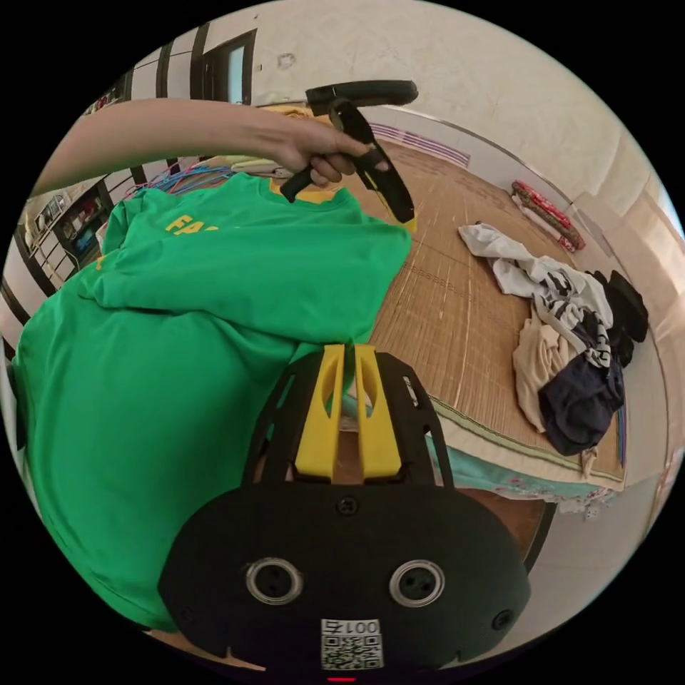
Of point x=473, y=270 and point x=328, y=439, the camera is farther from point x=473, y=270.
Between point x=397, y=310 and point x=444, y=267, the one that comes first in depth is point x=397, y=310.
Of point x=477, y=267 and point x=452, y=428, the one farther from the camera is point x=477, y=267.
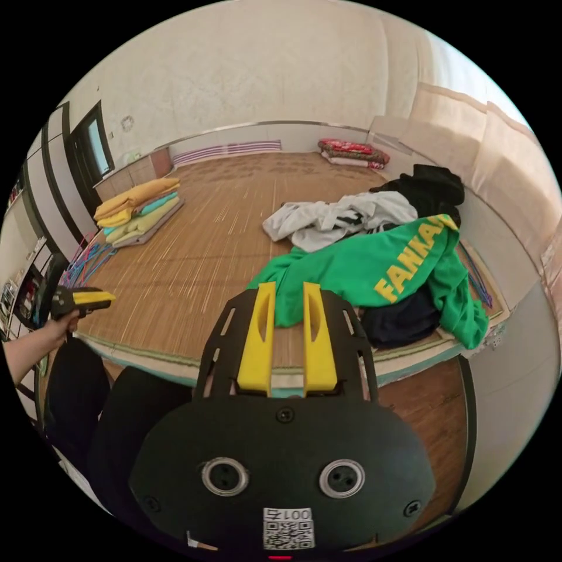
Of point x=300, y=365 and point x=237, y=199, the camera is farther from point x=237, y=199.
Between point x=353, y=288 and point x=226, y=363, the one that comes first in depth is point x=226, y=363.
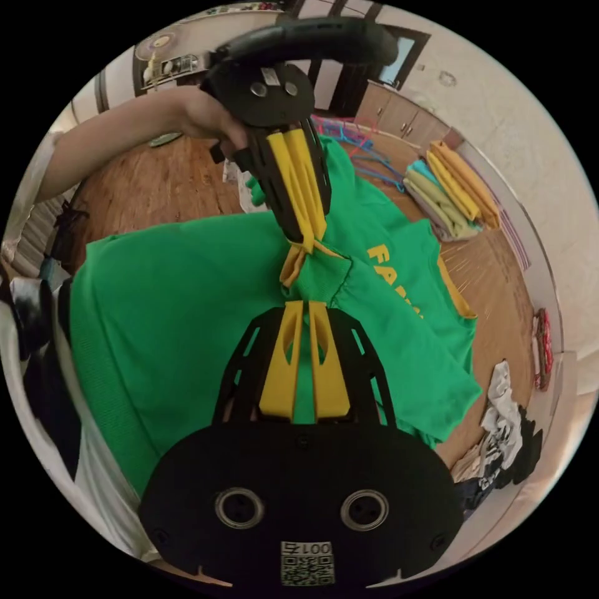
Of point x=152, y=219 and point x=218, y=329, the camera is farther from point x=152, y=219.
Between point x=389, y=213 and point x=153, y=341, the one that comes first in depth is point x=153, y=341.
